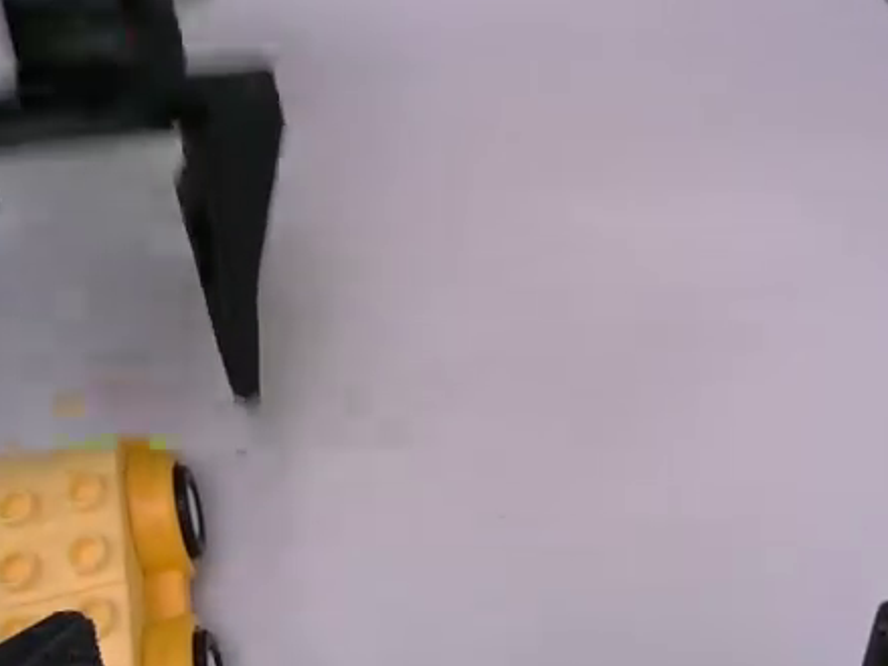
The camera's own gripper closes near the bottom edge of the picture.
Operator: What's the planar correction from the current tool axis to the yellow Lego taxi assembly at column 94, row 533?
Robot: 9.5 cm to the left, 5.1 cm down
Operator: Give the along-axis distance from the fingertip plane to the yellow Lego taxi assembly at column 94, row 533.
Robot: ~8.6 cm
